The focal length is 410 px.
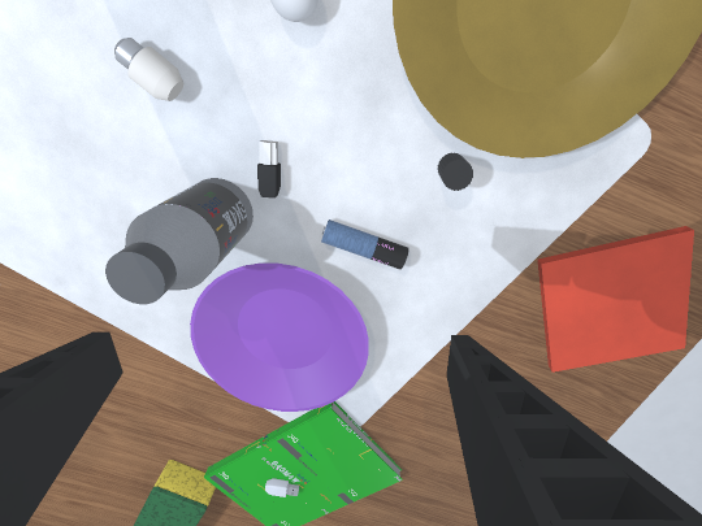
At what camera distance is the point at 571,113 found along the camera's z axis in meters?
0.260

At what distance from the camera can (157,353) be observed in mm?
381

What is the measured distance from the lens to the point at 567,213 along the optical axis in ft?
0.976

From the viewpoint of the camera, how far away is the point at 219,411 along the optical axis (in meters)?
0.405

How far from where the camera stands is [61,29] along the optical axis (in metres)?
0.277

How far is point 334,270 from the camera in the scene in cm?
33.2

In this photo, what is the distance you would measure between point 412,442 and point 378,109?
316 millimetres

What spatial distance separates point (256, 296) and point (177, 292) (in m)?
0.070

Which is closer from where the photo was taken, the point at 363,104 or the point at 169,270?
the point at 169,270

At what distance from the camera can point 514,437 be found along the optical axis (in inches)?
2.60

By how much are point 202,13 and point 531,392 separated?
292 millimetres

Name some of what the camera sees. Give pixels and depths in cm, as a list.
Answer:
- plug (268,169): 28.9 cm
- battery (364,244): 30.1 cm
- plate (280,337): 35.8 cm
- bottle (180,240): 22.7 cm
- cap (455,172): 26.6 cm

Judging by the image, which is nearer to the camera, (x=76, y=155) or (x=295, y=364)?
(x=76, y=155)

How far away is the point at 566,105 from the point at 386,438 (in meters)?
0.331

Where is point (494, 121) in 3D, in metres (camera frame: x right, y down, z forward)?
(0.094, -0.092, 0.265)

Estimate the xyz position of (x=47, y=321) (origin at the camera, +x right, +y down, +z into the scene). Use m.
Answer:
(-0.273, 0.054, 0.375)

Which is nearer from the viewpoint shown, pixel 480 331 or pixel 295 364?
pixel 480 331

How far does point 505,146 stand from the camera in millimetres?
266
